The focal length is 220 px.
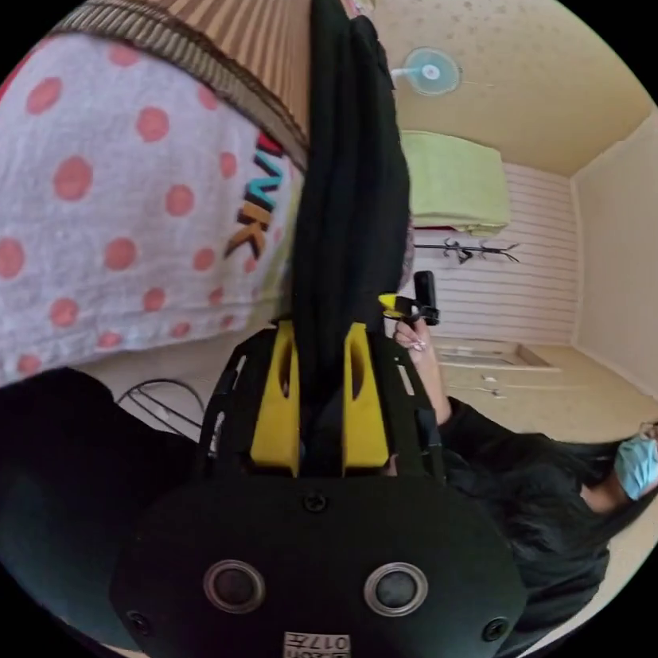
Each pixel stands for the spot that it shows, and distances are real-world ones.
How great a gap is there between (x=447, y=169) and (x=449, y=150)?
0.234 meters

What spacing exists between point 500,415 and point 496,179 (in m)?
2.210

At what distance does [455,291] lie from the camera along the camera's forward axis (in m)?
2.312

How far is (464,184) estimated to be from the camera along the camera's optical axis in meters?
1.675

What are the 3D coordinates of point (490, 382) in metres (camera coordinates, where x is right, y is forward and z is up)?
(1.099, 1.273, -0.363)

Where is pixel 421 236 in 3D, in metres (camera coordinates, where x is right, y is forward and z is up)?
(1.019, 2.235, 1.013)

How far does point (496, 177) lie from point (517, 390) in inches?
80.20

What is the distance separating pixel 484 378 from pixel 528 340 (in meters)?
1.551

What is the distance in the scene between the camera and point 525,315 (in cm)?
205.9

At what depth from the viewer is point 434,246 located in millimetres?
2118

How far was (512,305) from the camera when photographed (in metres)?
2.097

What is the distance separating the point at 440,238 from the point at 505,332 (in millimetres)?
1369

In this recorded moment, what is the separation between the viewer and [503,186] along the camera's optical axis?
5.169ft

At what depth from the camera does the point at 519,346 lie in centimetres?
211.4

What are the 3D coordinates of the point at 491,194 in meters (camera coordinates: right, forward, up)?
(1.613, 1.635, 1.325)

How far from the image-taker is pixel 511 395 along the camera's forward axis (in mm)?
1065

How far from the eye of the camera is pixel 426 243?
2.237 m

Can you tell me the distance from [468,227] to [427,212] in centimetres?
52.3

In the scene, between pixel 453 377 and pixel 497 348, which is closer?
pixel 453 377
